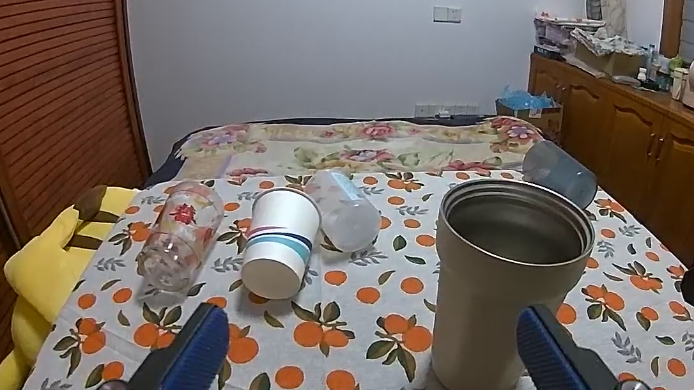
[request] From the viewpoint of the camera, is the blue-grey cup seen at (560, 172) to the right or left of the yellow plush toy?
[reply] right
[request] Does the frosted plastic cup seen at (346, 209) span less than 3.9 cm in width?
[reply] no
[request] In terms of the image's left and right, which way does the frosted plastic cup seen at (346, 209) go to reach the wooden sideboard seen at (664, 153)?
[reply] right
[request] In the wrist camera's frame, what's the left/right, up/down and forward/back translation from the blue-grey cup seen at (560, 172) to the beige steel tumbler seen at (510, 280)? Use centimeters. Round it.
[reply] 17 cm left, 7 cm down, 29 cm back
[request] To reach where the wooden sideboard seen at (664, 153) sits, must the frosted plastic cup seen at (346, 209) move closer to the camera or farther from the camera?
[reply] farther
